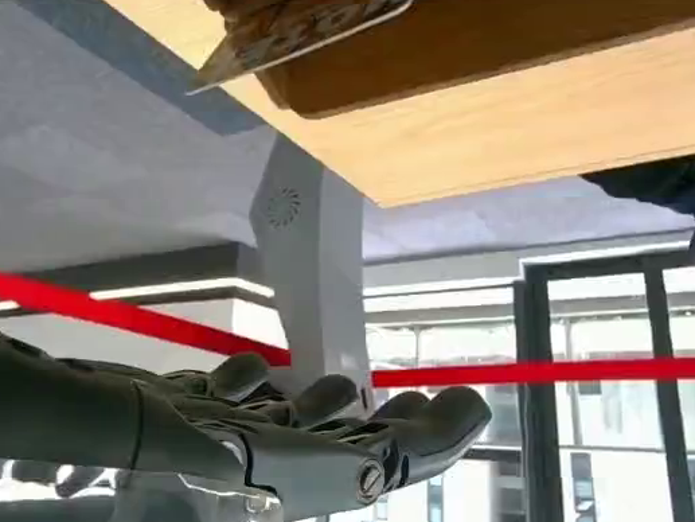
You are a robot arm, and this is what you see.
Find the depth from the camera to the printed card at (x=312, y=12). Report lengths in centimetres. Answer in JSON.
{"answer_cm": 12.9}
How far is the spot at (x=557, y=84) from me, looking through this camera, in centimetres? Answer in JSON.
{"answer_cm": 39.1}
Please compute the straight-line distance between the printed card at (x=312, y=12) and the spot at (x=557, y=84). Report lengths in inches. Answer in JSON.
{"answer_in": 12.1}
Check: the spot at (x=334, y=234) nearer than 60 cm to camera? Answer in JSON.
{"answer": false}
